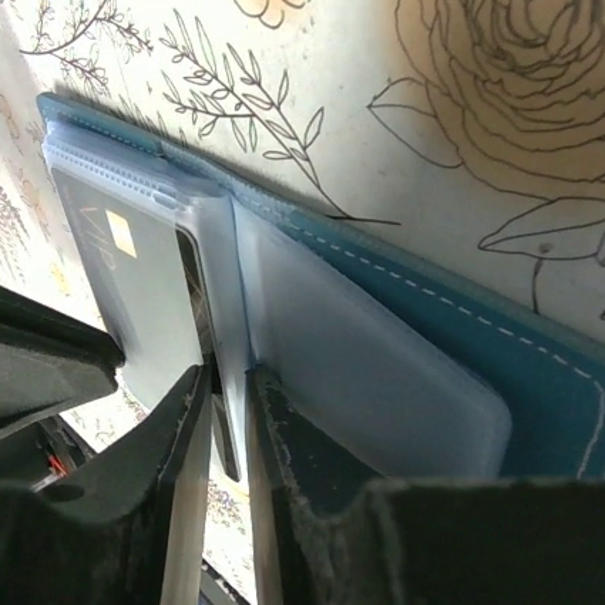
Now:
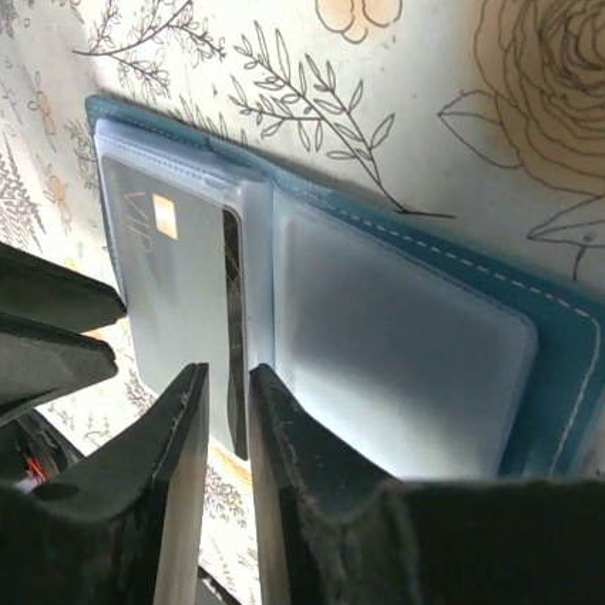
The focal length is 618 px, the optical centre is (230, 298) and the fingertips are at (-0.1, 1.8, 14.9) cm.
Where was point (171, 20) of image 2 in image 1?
[98, 13]
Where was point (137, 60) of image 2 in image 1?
[75, 58]
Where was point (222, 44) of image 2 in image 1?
[148, 37]
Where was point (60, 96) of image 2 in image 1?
[17, 98]
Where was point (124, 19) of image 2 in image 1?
[57, 14]
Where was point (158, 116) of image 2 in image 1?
[104, 114]
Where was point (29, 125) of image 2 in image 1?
out of view
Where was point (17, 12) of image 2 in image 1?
out of view
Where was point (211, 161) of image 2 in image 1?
[161, 172]
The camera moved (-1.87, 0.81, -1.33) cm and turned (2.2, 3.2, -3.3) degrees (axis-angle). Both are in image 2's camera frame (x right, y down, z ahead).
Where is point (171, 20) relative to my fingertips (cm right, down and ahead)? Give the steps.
Same point in image 1: (98, 13)
Lens distortion: small
Corrected for the turn = (98, 13) rotated by (-2.2, -3.2, 3.3) degrees = (80, 30)
Disparity in x = 80 − 171 = -91 px
Pixels from centre = 80 − 230 = -150 px
Depth = (focal length × move right − pixels from centre × move ahead) / disparity = (618 × (-1.87) − (-150) × (-1.33)) / (-91) = (-1155.66 − 199.5) / (-91) = -1355.16 / (-91) = 14.9 cm
Right of the camera = (x − centre x) × depth / focal length = (171 − 230) × 14.9 / 618 = -1.4 cm
Down from the camera = (y − centre y) × depth / focal length = (20 − 298) × 14.9 / 618 = -6.7 cm
From the fingertips = (right, down, depth) − fingertips = (-1.4, -6.7, 14.9) − (-0.1, 1.8, 14.9) = (-1.3, -8.5, 0.0) cm
Between the fingers? no
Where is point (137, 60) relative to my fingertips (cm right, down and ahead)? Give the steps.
Same point in image 1: (75, 58)
Lens distortion: small
Corrected for the turn = (75, 58) rotated by (-2.2, -3.2, 3.3) degrees = (54, 72)
Disparity in x = 54 − 137 = -83 px
Pixels from centre = 54 − 230 = -176 px
Depth = (focal length × move right − pixels from centre × move ahead) / disparity = (618 × (-1.87) − (-176) × (-1.33)) / (-83) = (-1155.66 − 234.08) / (-83) = -1389.74 / (-83) = 16.7 cm
Right of the camera = (x − centre x) × depth / focal length = (137 − 230) × 16.7 / 618 = -2.5 cm
Down from the camera = (y − centre y) × depth / focal length = (60 − 298) × 16.7 / 618 = -6.4 cm
From the fingertips = (right, down, depth) − fingertips = (-2.5, -6.4, 16.7) − (-0.1, 1.8, 14.9) = (-2.4, -8.2, 1.8) cm
Between the fingers? no
